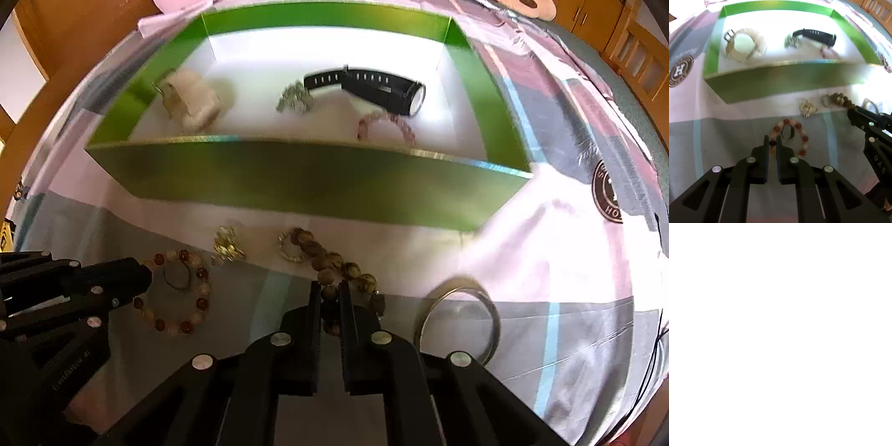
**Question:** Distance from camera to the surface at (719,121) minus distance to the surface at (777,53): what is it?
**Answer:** -44mm

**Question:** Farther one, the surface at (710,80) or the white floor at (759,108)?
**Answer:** The white floor at (759,108)

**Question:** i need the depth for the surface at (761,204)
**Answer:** 116mm

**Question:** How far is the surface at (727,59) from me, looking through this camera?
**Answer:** 169mm

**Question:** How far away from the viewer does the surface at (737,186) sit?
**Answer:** 49mm

